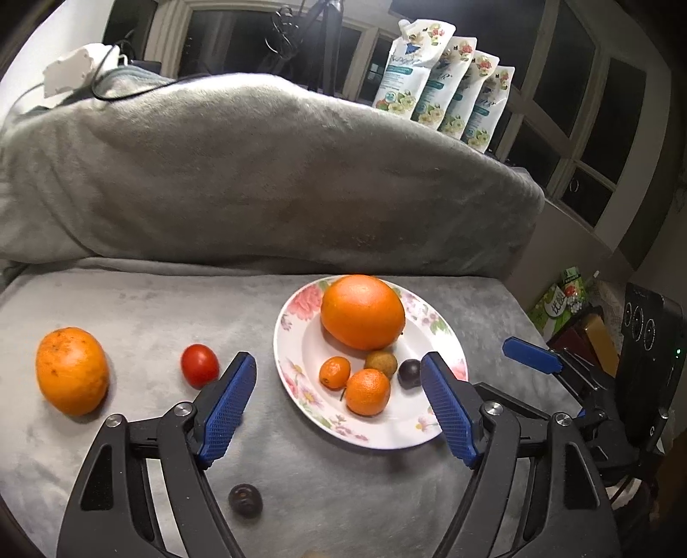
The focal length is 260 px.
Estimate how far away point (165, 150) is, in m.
0.17
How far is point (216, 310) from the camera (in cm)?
23.6
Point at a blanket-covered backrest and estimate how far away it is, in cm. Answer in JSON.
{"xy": [258, 172], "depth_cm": 21.2}
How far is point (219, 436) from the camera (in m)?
0.07
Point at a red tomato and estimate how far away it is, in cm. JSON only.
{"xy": [200, 365], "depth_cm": 17.0}
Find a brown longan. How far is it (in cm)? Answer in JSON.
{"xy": [381, 363], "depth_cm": 21.1}
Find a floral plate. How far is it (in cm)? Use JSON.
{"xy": [296, 344], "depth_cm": 21.4}
